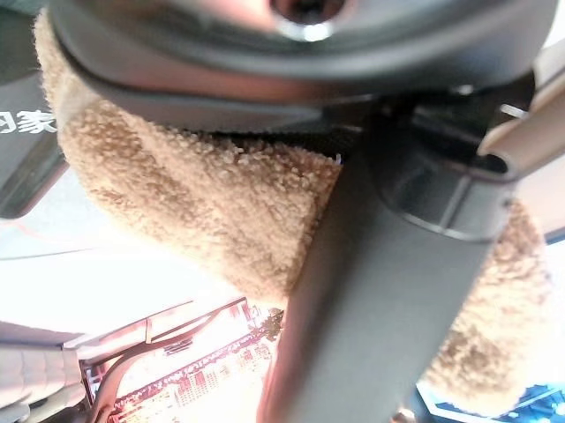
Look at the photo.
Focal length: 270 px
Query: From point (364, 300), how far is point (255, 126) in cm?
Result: Approx. 4.8 centimeters
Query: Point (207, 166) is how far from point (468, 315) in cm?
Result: Approx. 8.0 centimeters
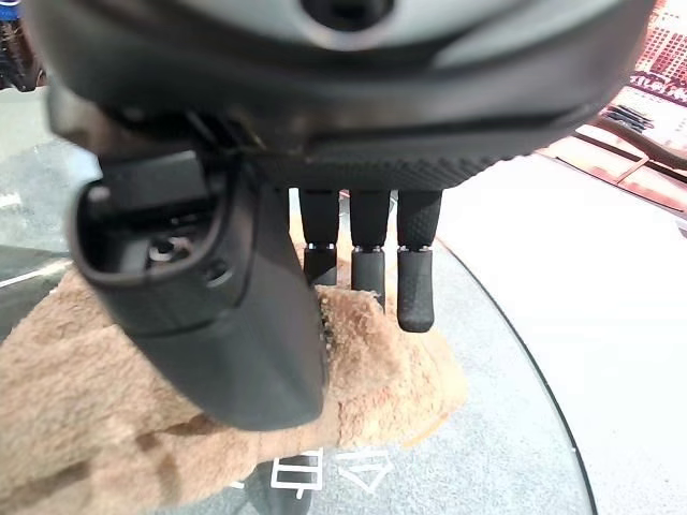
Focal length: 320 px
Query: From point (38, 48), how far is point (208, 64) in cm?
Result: Approx. 2.7 centimeters
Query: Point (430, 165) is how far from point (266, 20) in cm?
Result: Approx. 4.5 centimeters
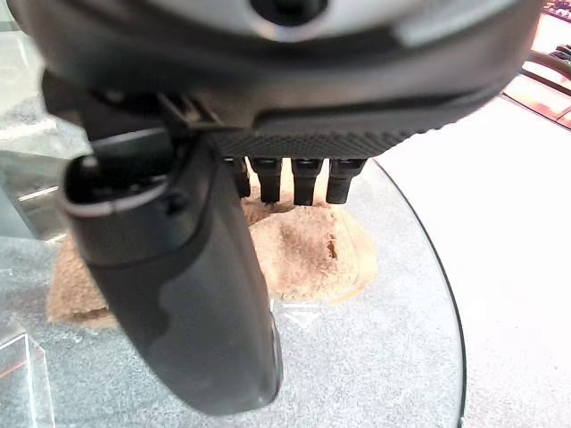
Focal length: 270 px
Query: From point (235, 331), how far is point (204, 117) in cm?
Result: Approx. 6.0 centimeters
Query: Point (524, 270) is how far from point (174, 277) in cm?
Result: Approx. 109.0 centimeters
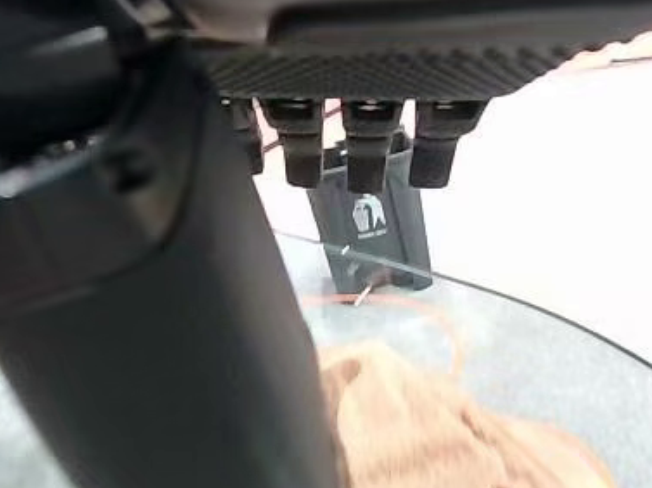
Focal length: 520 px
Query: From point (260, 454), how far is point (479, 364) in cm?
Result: Approx. 26.3 centimeters
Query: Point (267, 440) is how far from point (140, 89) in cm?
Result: Approx. 5.7 centimeters
